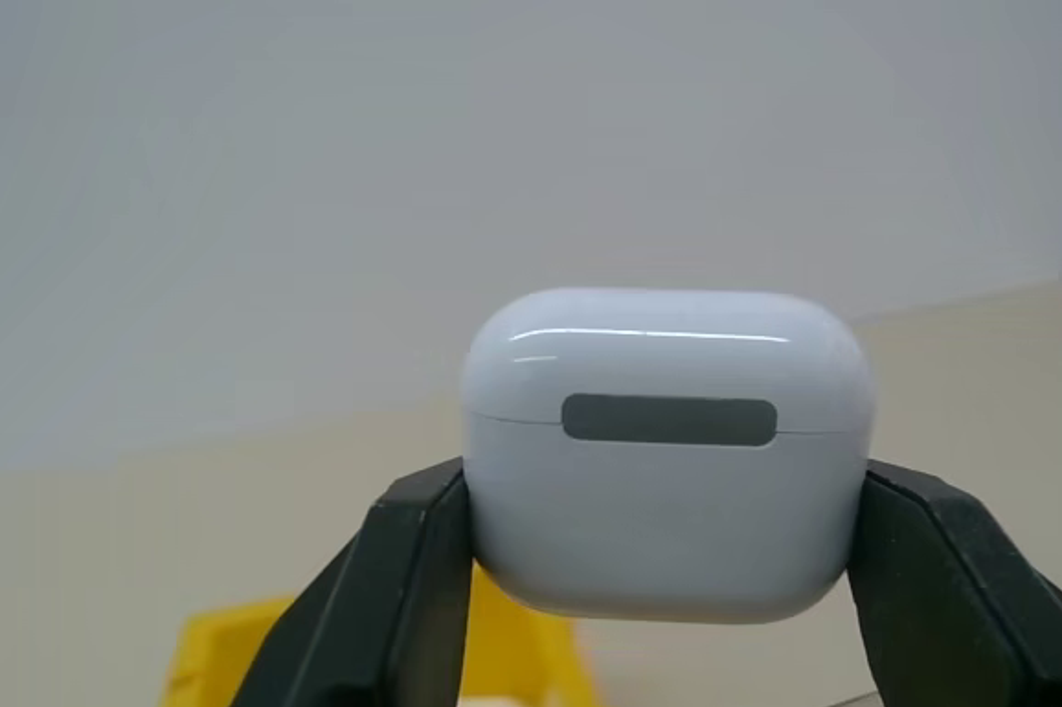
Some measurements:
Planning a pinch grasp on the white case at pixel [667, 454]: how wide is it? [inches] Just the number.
1.9
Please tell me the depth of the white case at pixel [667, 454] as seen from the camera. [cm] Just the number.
8.4
